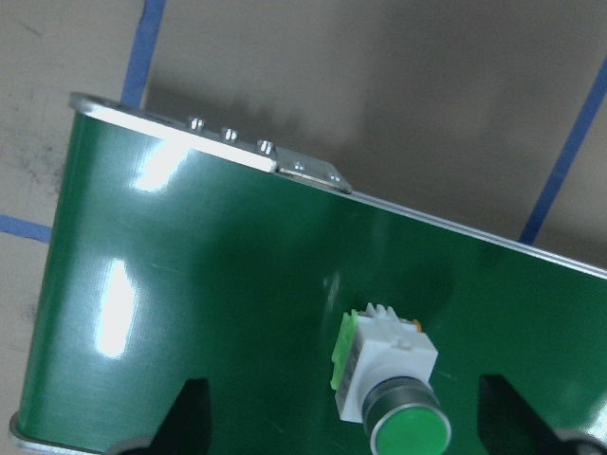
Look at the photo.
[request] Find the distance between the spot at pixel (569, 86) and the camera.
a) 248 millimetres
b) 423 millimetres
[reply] a)
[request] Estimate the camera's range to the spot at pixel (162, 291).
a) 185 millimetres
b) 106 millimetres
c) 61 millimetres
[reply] a)
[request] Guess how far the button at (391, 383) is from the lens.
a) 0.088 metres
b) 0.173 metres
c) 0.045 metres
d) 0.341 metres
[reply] b)
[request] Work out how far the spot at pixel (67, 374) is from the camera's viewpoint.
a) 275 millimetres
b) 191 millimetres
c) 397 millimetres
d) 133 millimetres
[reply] b)
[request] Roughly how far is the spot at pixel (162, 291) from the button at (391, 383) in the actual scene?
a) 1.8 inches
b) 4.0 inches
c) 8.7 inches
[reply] b)
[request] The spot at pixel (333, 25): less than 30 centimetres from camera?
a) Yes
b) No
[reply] a)
